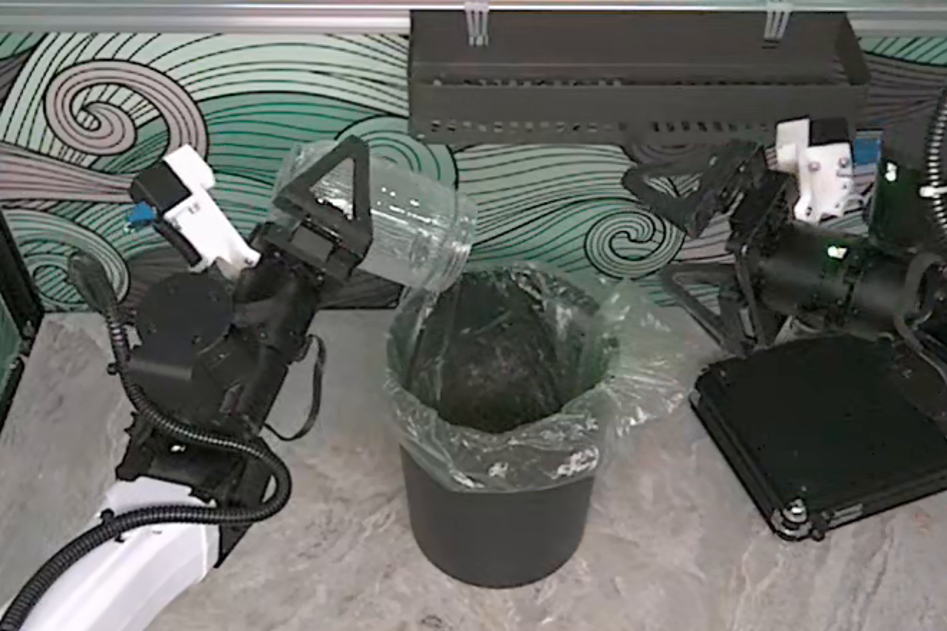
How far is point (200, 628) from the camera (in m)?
0.977
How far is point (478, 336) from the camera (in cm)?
98.1
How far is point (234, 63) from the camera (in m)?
1.042
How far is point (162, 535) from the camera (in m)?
0.573
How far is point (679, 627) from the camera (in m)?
0.983
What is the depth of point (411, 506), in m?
1.034
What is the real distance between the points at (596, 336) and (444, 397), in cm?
20.2
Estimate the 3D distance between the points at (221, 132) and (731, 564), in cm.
68.3
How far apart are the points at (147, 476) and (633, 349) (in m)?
0.408
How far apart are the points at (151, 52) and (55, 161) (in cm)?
18.4
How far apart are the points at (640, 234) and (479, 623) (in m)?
0.499
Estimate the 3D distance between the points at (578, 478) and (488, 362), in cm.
23.3
